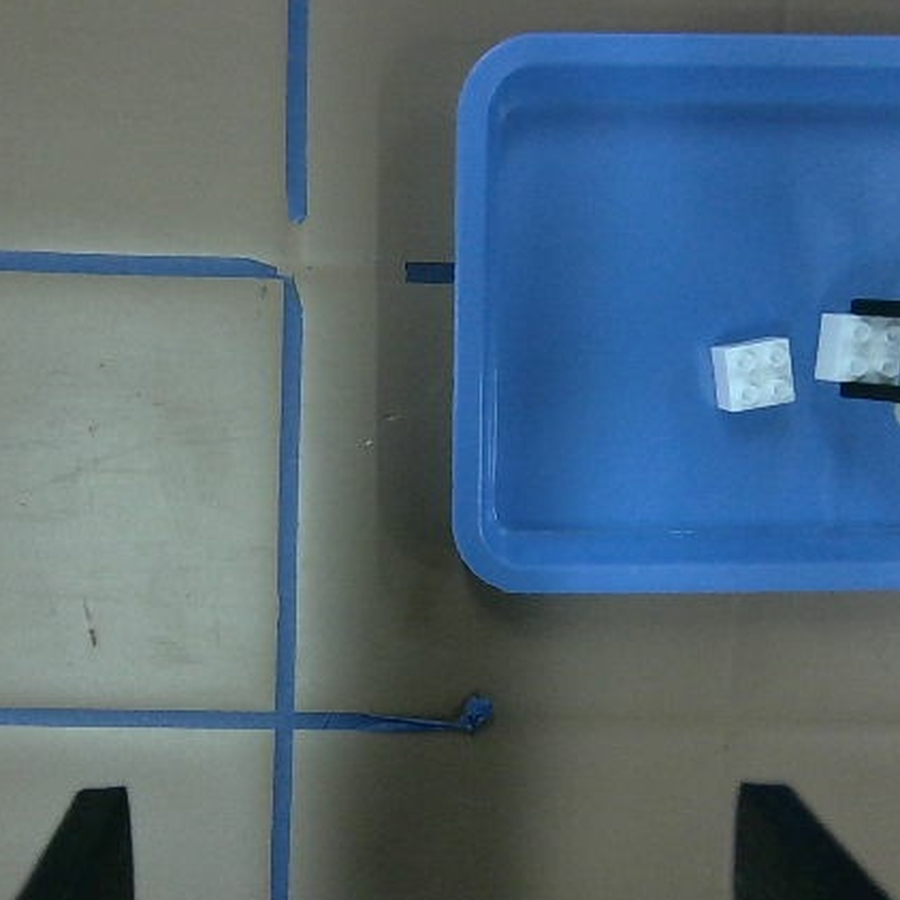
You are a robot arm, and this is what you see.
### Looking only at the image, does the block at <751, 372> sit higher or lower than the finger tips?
The block at <751, 372> is higher in the image.

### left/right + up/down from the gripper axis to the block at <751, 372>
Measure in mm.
It's 178 millimeters right and 54 millimeters up in the gripper's frame.

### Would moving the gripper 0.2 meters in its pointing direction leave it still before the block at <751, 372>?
Yes

